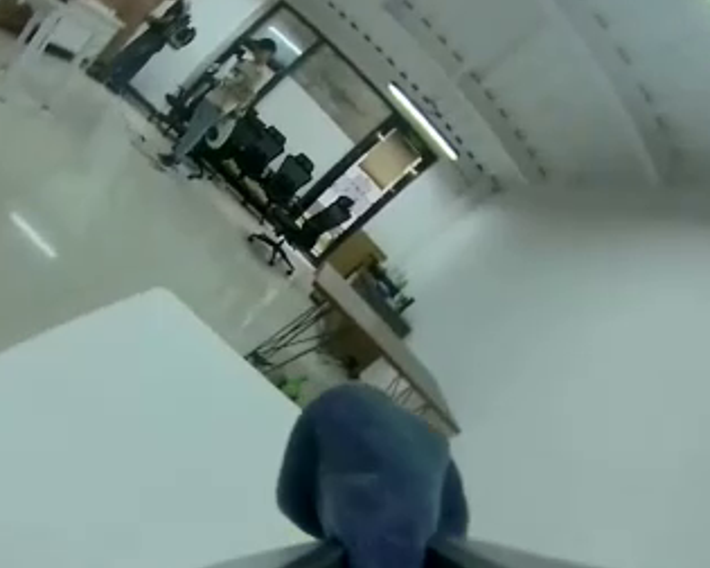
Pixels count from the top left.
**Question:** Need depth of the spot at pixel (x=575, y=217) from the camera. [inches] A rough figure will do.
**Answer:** 96 in

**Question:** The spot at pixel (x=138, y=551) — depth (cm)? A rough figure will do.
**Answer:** 16 cm

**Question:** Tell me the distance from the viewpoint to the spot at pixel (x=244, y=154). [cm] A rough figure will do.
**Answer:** 460 cm

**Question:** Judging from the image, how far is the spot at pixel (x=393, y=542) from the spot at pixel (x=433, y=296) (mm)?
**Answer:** 3172 mm

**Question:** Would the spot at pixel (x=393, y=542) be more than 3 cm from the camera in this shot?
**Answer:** Yep

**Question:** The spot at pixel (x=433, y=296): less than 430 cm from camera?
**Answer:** Yep

